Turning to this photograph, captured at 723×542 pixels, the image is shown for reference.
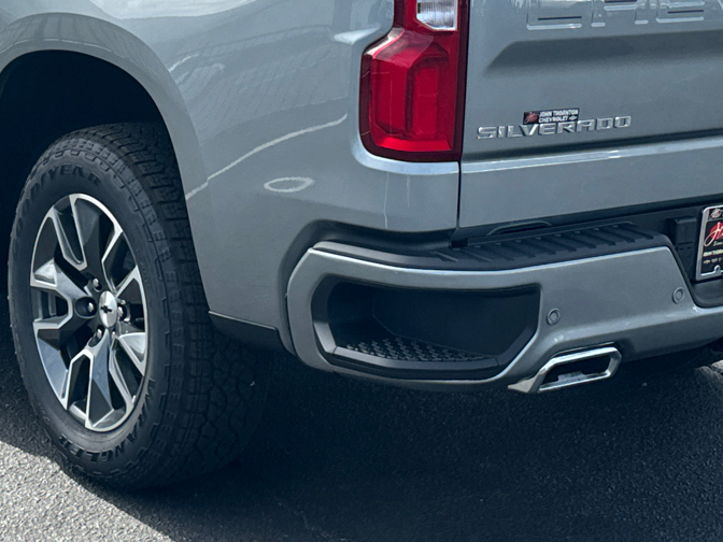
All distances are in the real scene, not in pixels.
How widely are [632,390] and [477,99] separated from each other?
208 centimetres

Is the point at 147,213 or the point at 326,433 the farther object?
the point at 326,433

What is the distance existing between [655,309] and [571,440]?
128 centimetres

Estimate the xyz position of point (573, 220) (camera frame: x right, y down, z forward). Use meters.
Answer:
(0.44, -0.11, 3.26)

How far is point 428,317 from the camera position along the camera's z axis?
123 inches

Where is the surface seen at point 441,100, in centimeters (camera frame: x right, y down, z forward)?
(15, -33, 301)

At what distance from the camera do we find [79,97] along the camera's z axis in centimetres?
416

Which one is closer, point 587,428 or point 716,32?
point 716,32

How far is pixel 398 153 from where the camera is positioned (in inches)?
120

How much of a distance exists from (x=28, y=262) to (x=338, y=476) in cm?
100

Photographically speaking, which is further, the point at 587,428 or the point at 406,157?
the point at 587,428

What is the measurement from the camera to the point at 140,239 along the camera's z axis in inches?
143

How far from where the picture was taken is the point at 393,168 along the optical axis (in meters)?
3.04

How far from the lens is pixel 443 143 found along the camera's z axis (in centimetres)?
303

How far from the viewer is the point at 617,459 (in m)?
4.39

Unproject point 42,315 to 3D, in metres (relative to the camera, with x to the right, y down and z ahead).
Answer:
(-0.84, 0.12, 4.10)

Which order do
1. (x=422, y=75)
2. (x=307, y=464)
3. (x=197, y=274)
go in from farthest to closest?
(x=307, y=464)
(x=197, y=274)
(x=422, y=75)

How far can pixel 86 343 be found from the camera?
13.4 feet

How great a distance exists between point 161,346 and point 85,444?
47cm

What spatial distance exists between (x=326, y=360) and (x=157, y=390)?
61 cm

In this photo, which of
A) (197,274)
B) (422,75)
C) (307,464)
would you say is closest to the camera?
(422,75)

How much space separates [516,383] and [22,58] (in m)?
1.65

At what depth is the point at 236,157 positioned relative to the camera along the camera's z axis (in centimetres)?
332
